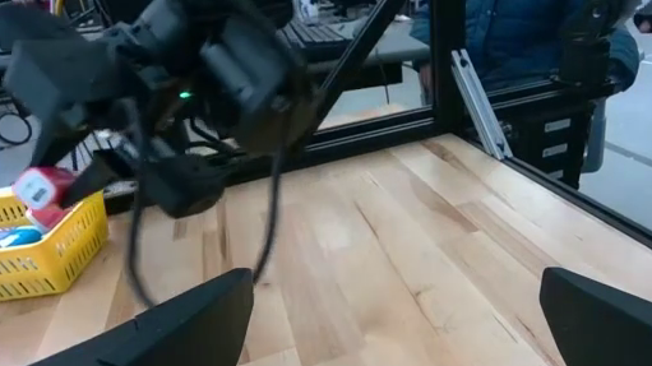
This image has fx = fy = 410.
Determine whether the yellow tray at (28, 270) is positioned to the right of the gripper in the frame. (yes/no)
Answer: No.
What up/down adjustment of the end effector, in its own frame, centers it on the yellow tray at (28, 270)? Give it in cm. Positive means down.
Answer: 10.1
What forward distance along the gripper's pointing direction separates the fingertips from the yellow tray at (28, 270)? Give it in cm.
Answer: 19.1
